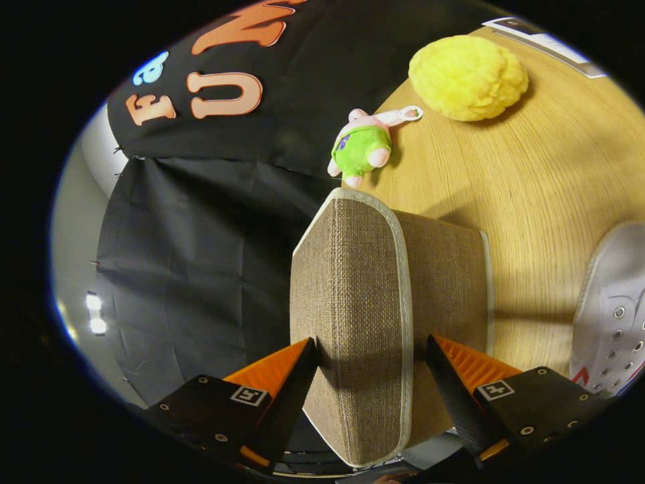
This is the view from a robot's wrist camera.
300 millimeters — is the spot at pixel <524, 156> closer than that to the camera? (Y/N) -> Y
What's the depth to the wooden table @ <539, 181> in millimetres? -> Roughly 132 millimeters
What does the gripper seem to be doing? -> Gripping or handling a fabric box
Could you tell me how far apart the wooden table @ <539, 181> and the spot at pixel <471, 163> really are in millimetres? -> Roughly 110 millimeters
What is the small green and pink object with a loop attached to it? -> It looks like a small plush toy with a pale pink strap.
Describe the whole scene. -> A gripper with orange and black fingers is around a brown woven fabric box on a light wooden surface. A bumpy yellow fuzzy object, a small green and pink toy and a light-coloured shoe are nearby. Black sheeting with colourful letters hangs or lies alongside.
